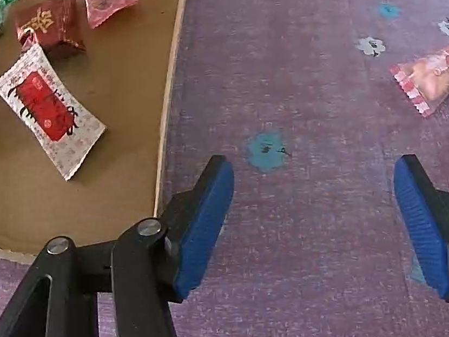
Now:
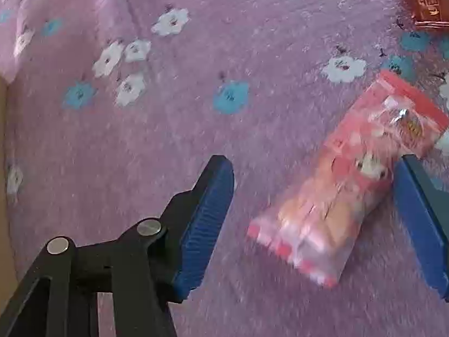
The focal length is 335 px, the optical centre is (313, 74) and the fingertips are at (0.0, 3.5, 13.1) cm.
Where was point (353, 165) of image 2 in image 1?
out of view
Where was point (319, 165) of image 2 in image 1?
[438, 55]
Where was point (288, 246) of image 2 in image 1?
[412, 85]
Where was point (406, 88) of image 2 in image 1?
out of view
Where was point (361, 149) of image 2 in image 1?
out of view
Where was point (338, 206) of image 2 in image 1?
[446, 73]
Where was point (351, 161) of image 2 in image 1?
out of view
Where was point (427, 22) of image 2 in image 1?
out of view
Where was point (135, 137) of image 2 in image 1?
[325, 0]
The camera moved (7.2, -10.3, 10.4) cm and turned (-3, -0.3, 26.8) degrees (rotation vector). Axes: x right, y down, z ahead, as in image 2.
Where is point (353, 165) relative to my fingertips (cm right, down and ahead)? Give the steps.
Match in image 1: out of view, so can't triangulate
Depth by eye ≈ 12.6 cm
Right of the camera = (x - centre x) * depth / focal length = (353 - 313) * 12.6 / 335 = 1.5 cm
Down from the camera = (y - centre y) * depth / focal length = (165 - 74) * 12.6 / 335 = 3.4 cm
From the fingertips = (right, down, depth) - fingertips = (1.5, 3.4, 12.6) - (0.0, 3.5, 13.1) = (1.5, -0.1, -0.5) cm
Would closing now pinch that exact spot? yes
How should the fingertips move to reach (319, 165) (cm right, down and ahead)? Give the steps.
Match in image 1: (438, 55)
Lens distortion: small
With the camera's turn undone = (438, 55) rotated by (3, 0.3, -26.8) degrees = (415, -18)
Disparity in y = -18 - 165 = -183 px
Pixels from centre = -18 - 74 = -92 px
Depth = (focal length * move down - pixels from centre * move ahead) / disparity = (335 * (-10.3) - (-92) * 10.4) / (-183) = (-3450.5 - (-956.8)) / (-183) = -2493.7 / (-183) = 13.6 cm
Right of the camera = (x - centre x) * depth / focal length = (319 - 313) * 13.6 / 335 = 0.2 cm
Down from the camera = (y - centre y) * depth / focal length = (165 - 74) * 13.6 / 335 = 3.7 cm
From the fingertips = (right, down, depth) - fingertips = (0.2, 3.7, 13.6) - (0.0, 3.5, 13.1) = (0.2, 0.2, 0.5) cm
Would closing now pinch that exact spot? yes
